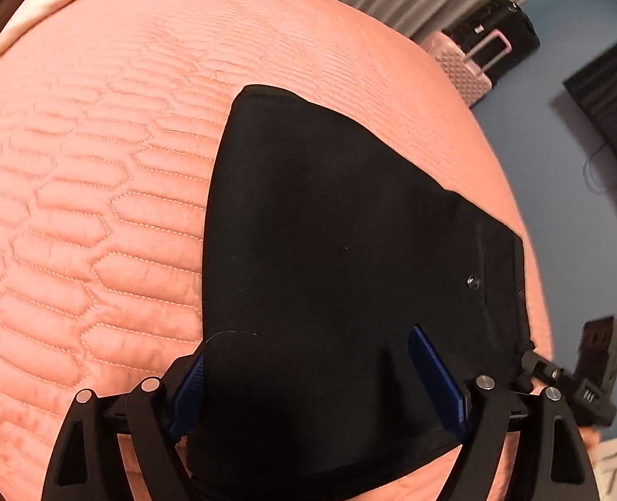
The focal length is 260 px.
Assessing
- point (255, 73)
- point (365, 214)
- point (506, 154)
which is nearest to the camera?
point (365, 214)

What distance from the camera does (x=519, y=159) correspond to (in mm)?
916

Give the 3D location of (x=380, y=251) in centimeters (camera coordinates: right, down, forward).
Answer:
(4.7, 0.0, 16.9)

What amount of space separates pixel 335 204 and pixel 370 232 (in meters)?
0.030

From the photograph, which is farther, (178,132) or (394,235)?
(394,235)

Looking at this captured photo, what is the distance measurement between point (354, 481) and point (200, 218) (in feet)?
0.536

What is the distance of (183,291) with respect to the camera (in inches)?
4.45

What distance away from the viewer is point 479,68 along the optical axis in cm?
95.3

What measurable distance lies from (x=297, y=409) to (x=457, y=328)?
14.3 cm

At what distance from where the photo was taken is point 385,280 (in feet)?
0.529

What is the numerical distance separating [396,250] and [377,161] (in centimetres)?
8.2

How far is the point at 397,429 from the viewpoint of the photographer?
12.1 cm

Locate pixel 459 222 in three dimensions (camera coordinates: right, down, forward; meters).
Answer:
(0.151, -0.029, 0.234)

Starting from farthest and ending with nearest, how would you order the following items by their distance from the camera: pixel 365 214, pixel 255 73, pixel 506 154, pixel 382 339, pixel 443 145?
pixel 506 154 > pixel 443 145 > pixel 255 73 > pixel 365 214 > pixel 382 339

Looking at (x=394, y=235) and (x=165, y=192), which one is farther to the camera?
(x=394, y=235)

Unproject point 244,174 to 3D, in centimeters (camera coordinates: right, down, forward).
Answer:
(-3.7, -4.3, 14.4)

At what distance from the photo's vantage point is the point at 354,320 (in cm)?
14.0

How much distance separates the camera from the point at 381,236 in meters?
0.175

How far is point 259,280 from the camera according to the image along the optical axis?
0.124m

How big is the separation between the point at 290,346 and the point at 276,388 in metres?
0.021

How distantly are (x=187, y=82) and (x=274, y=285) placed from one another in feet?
0.579

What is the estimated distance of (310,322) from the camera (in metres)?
0.127

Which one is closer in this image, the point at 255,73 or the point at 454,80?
the point at 255,73
